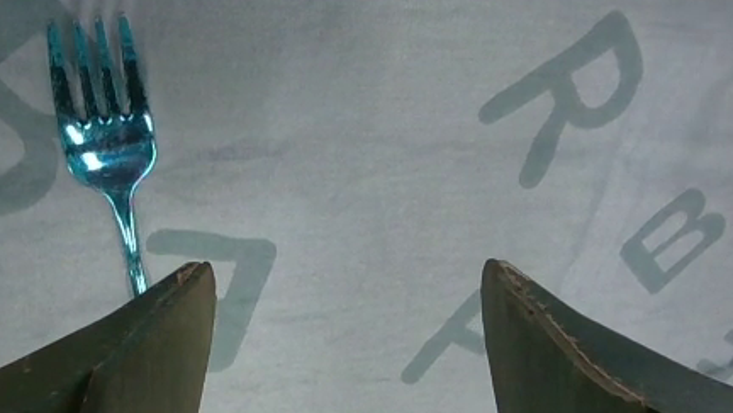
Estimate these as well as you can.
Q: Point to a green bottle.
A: I don't see a green bottle.
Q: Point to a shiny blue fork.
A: (104, 116)
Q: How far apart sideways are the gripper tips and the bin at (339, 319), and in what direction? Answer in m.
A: I can't tell, because I don't see any bin.
